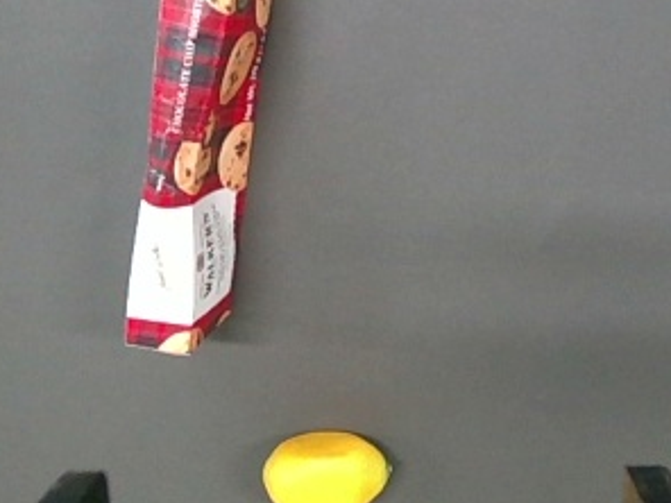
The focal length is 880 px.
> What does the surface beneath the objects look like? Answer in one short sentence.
It is a plain, smooth grey surface.
> Compare the depth of the spot at pixel <400, 438> and the box located at <205, 148>. Which is farther?
the spot at pixel <400, 438>
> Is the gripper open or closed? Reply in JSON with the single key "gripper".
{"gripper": "open"}
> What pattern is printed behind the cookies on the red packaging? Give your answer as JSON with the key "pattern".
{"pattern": "plaid"}
> What's the distance to the spot at pixel <114, 334> from the camera position? In meters, please.
0.604m
> Find the distance between the spot at pixel <366, 69> and the camera. In meters, please.
0.545m
